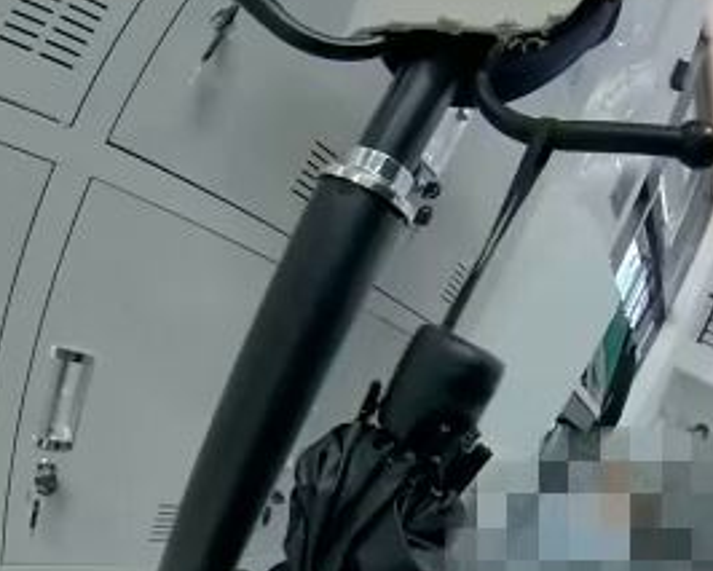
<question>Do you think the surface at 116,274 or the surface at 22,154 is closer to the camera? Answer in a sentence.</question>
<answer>Of the surface at 22,154 and the surface at 116,274, the one nearer the lens is the surface at 22,154.</answer>
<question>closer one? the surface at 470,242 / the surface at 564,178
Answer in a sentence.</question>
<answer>Between the surface at 470,242 and the surface at 564,178, the one that comes first in depth is the surface at 470,242.</answer>
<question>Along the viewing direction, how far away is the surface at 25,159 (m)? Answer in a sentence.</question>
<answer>The surface at 25,159 lies at roughly 0.27 m from the camera.</answer>
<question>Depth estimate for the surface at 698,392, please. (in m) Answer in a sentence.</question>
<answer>The z-distance from the camera to the surface at 698,392 is 4.30 m.</answer>
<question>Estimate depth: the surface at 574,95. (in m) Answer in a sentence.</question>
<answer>From where the picture was taken, the surface at 574,95 is about 0.69 m away.</answer>
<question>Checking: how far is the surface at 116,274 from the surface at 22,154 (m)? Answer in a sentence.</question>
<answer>The real-world distance between the surface at 116,274 and the surface at 22,154 is approximately 0.12 m.</answer>
